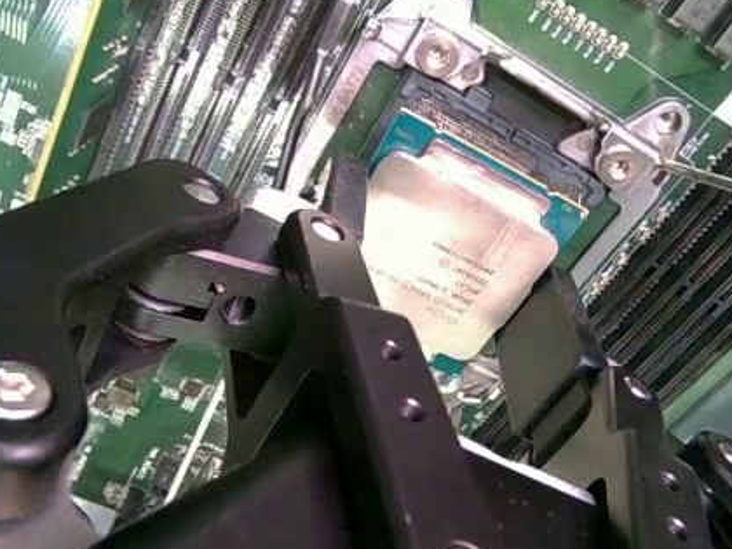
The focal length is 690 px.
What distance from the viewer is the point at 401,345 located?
89 mm

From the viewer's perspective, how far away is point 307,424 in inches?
3.61

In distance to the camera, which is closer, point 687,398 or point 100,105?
point 100,105

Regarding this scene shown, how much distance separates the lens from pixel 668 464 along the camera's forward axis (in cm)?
9.8

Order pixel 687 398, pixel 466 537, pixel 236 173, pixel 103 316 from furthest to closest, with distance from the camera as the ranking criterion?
1. pixel 687 398
2. pixel 236 173
3. pixel 103 316
4. pixel 466 537

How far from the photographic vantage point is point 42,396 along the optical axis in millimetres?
65

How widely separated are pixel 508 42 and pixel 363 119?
3.4cm

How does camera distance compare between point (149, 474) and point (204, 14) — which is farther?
point (149, 474)

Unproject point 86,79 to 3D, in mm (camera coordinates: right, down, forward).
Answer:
(-49, -34, 123)

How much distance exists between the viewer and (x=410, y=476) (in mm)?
70

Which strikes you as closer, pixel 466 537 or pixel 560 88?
pixel 466 537

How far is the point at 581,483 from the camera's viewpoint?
0.340 ft

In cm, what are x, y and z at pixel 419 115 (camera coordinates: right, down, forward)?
(1.1, -3.2, 14.2)

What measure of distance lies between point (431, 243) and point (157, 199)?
0.212ft

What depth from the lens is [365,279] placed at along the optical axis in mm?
107

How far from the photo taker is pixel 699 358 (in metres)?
0.178

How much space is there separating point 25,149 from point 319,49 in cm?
7.3

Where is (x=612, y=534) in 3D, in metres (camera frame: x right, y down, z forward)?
(0.031, 0.033, 0.085)

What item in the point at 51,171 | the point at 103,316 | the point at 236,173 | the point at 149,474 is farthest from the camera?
the point at 149,474

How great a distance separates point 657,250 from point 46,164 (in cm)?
13.4

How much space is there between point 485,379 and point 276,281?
0.093 meters

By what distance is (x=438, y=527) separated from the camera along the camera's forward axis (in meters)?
0.066

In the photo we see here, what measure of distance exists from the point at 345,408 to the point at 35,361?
0.107 ft
